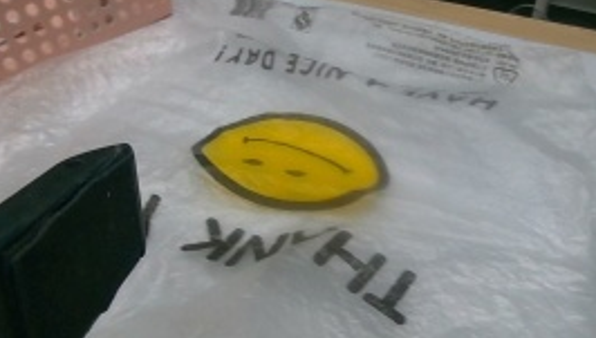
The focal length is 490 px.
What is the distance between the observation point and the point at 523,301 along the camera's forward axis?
0.672 ft

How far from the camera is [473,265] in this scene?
0.725 ft

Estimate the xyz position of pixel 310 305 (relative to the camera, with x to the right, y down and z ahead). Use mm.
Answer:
(6, 59, 214)

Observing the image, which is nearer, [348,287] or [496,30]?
[348,287]

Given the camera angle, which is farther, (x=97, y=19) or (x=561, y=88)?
(x=97, y=19)

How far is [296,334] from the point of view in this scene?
20.5 centimetres

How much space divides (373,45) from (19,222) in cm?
31.0

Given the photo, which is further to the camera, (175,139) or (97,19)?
(97,19)

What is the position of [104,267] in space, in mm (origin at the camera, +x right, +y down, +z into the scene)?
(-29, 15, 78)

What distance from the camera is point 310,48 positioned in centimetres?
35.7

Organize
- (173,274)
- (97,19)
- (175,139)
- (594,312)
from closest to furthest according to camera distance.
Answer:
(594,312)
(173,274)
(175,139)
(97,19)

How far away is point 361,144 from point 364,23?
0.106 m

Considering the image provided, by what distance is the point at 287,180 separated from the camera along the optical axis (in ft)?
0.893

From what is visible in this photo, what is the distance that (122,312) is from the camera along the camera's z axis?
0.728 feet

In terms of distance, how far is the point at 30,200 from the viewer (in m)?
0.070

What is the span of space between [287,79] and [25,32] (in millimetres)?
196

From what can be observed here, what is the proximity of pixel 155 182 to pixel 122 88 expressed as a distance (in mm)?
121

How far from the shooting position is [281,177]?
0.897 ft

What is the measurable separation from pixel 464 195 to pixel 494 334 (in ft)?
0.261

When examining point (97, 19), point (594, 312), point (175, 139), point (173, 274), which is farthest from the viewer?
point (97, 19)

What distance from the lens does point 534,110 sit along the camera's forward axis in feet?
0.924

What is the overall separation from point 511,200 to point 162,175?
0.639ft

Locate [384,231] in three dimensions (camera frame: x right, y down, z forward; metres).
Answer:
(0.043, 0.031, 0.241)
